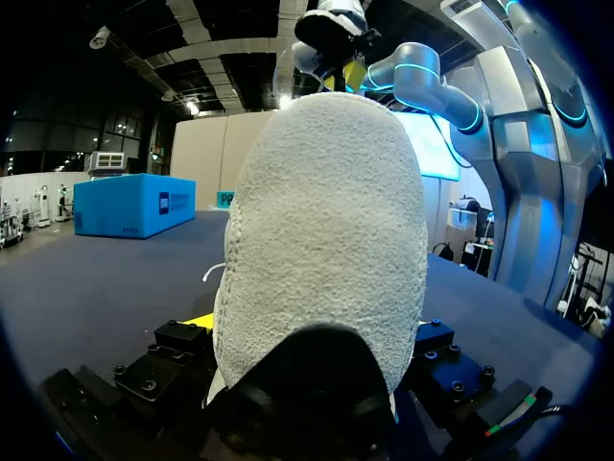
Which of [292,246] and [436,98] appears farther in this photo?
[436,98]

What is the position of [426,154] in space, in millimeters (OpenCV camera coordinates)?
(1146, -768, 1567)

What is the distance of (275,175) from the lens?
1.95 inches

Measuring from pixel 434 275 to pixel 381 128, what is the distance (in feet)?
1.01

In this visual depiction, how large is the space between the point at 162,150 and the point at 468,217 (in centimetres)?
713.1

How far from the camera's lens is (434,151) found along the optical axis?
1524 millimetres

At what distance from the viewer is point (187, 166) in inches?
86.92

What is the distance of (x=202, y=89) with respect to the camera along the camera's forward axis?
4110 mm

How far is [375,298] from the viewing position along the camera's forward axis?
0.151 feet

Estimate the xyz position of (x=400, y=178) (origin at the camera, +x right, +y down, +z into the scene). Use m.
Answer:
(0.026, -0.016, 0.050)

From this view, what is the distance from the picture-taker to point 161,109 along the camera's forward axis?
4055 mm

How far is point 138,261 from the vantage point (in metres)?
0.22

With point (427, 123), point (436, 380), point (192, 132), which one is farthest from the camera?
point (192, 132)

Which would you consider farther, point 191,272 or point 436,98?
point 436,98

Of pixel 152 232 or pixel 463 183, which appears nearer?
pixel 152 232

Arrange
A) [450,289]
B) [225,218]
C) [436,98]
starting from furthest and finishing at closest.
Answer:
[225,218]
[436,98]
[450,289]

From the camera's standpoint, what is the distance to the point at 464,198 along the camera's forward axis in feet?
7.36

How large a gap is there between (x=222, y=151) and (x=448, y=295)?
2.58 metres

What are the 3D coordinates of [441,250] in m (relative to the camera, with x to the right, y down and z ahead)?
(1.847, 0.203, 2.301)

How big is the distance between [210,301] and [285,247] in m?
0.16

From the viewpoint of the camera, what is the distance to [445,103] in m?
0.35

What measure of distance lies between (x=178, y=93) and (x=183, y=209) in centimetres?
625.5

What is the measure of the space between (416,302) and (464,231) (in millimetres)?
2989
